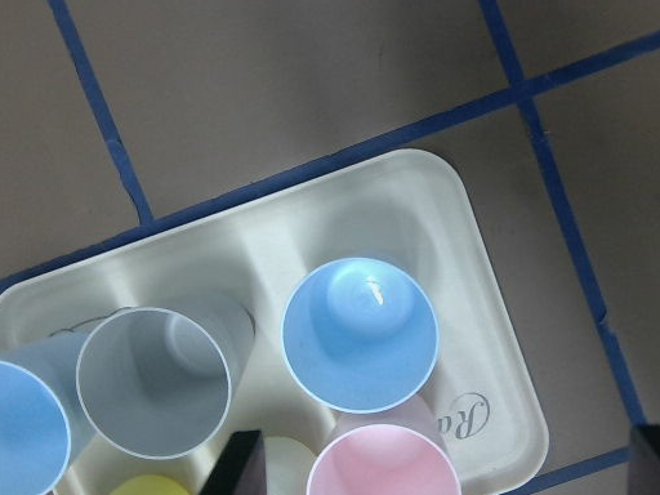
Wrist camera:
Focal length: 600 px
Left or right: which way must the jaws travel to line up with the cup seen at (360, 328)? Reply in plain English.
=> To reach the cup seen at (360, 328), the hand has to go left.
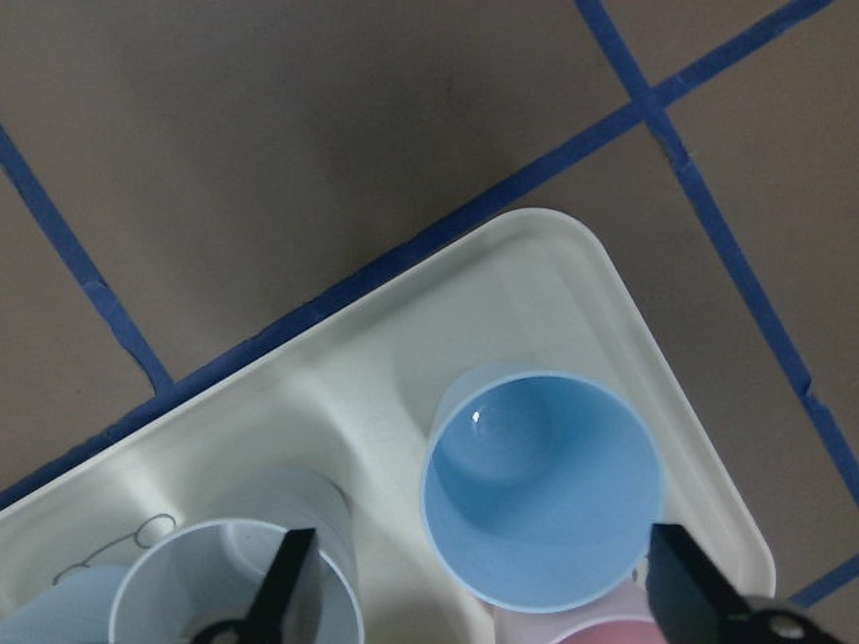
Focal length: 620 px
Left or right: which way must the jaws travel to line up with the cup seen at (544, 482)? Reply in plain English.
=> To reach the cup seen at (544, 482), the hand has to go right.
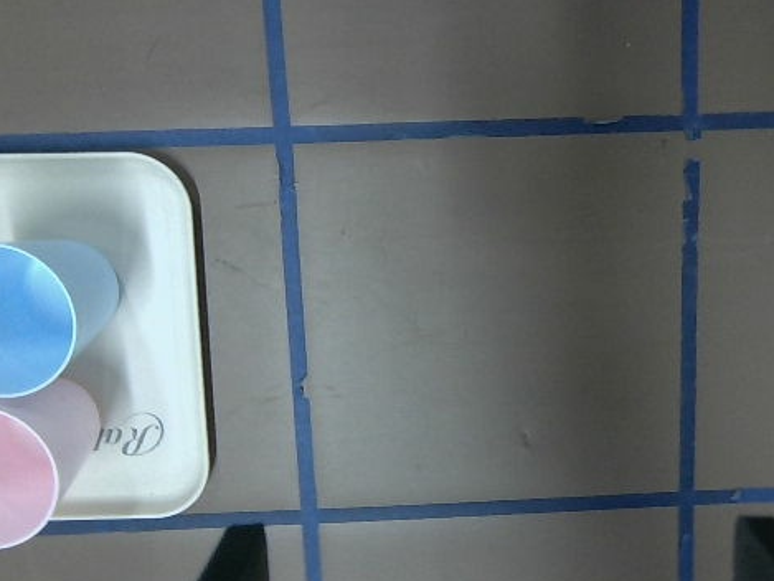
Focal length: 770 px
Left or right: which way must the jaws travel to line up with the cup seen at (9, 309)? Reply in plain English.
=> To reach the cup seen at (9, 309), the hand has to go left.
